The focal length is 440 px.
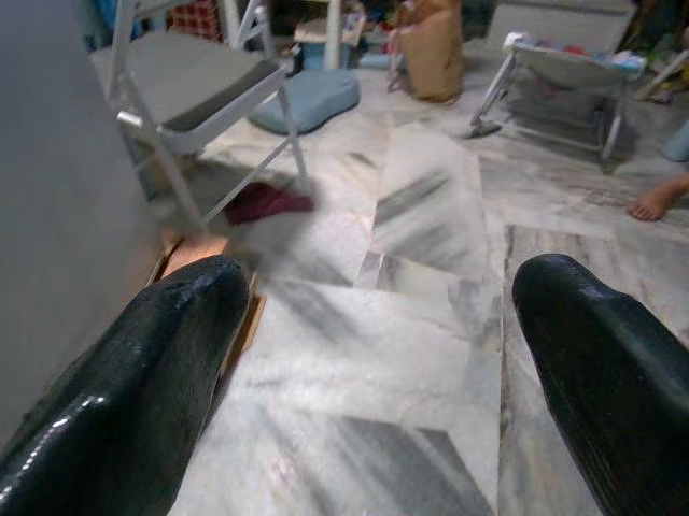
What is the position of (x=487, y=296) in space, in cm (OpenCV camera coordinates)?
(35.1, 10.5, 106.8)

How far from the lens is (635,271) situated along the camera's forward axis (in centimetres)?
116.4

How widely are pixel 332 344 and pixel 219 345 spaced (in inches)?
34.39

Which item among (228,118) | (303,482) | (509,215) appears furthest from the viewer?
(509,215)

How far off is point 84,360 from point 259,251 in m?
1.07

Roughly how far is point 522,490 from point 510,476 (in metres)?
0.03

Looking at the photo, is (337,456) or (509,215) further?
(509,215)

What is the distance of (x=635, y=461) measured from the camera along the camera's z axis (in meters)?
0.06

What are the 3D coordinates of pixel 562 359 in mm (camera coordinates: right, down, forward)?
(41, 20, 82)

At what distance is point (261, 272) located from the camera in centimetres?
107.6

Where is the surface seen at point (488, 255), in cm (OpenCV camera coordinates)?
(38.7, 0.5, 116.8)

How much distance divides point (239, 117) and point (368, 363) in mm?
584

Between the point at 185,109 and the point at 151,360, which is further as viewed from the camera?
the point at 185,109

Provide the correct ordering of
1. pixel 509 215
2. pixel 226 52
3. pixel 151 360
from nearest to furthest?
pixel 151 360 → pixel 226 52 → pixel 509 215

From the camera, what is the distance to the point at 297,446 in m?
0.80

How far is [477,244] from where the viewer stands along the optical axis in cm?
119.5

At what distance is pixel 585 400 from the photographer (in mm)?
75

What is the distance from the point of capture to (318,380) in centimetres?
88.6

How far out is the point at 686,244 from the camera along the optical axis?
4.107 ft

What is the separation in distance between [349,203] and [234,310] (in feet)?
3.93

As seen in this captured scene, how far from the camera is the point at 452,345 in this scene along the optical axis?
96.0cm

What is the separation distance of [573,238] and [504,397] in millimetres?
591
